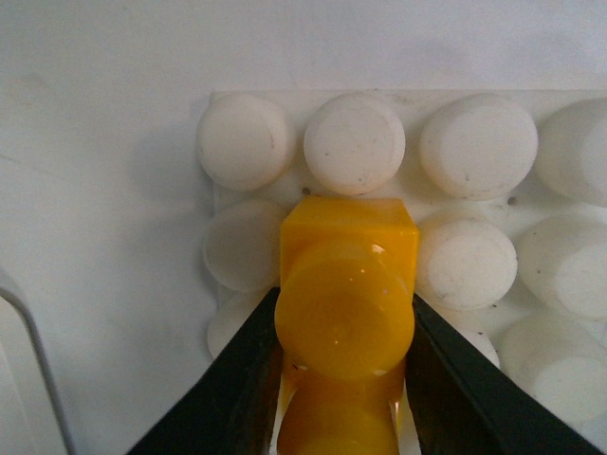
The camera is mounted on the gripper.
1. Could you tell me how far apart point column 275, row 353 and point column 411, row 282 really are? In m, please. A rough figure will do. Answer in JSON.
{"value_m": 0.03}
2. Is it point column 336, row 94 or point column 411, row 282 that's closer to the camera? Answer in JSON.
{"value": "point column 411, row 282"}
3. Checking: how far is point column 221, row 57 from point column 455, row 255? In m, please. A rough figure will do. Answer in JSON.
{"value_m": 0.09}
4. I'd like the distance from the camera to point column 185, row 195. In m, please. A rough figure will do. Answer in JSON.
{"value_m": 0.13}
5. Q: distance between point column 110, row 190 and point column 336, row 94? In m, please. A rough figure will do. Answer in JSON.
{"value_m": 0.09}
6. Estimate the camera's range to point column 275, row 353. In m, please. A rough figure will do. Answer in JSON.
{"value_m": 0.08}
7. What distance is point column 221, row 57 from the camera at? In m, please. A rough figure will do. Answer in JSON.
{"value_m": 0.12}
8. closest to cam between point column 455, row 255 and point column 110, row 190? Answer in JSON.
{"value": "point column 455, row 255"}
